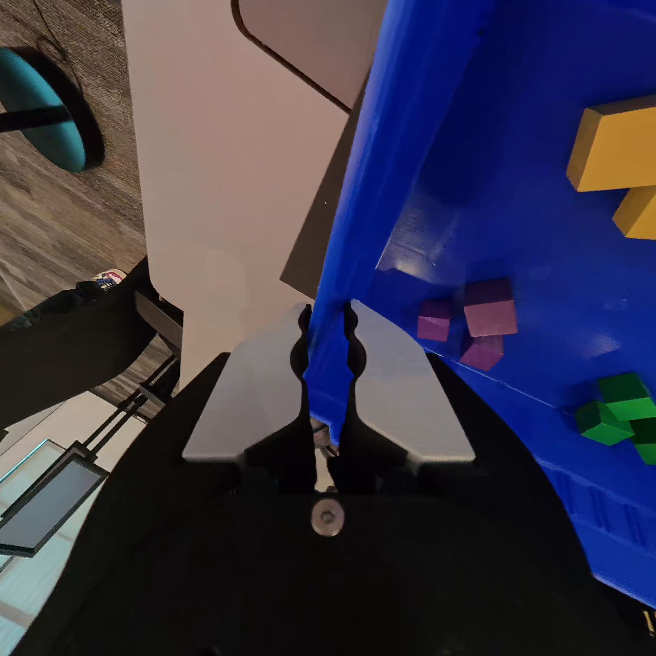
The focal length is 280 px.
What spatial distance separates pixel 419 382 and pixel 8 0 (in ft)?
5.480

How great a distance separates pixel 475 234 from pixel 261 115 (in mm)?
141

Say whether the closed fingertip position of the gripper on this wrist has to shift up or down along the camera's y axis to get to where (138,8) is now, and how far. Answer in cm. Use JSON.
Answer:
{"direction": "up", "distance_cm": 16.0}

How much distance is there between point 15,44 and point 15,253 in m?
1.700

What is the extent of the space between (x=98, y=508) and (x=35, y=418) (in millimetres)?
5273

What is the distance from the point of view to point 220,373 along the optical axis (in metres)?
0.085

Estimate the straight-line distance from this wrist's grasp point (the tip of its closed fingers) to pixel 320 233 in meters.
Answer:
0.078

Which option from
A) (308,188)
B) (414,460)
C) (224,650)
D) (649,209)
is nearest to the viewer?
(224,650)

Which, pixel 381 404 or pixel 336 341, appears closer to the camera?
pixel 381 404

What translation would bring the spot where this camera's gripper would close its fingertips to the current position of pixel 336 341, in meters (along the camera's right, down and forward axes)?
(0.004, 0.019, 0.034)

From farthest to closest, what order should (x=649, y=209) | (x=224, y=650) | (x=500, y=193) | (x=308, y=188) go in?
(x=308, y=188) > (x=500, y=193) > (x=649, y=209) > (x=224, y=650)

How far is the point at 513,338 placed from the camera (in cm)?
19.1

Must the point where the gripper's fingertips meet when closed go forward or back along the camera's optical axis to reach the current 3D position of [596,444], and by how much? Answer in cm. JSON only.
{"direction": "forward", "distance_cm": 6.2}

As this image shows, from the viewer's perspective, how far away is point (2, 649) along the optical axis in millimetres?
2834

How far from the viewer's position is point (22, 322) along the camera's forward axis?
4.207 ft

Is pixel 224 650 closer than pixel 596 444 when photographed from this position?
Yes

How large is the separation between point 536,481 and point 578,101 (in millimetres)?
145

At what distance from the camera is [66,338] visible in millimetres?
604

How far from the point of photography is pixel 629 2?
0.092m

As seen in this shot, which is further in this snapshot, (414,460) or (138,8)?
(138,8)

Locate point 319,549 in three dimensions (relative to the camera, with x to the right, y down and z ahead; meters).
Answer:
(-0.001, 0.036, 0.045)

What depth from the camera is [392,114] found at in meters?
0.077

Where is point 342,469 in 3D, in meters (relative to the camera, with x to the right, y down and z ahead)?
(0.016, 0.159, 0.309)

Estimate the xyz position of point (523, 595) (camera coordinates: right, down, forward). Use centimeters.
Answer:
(2.9, 3.9, 4.0)

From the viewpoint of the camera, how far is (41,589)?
3.100 meters

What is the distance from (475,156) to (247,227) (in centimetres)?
15.8

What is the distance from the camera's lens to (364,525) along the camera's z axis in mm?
48
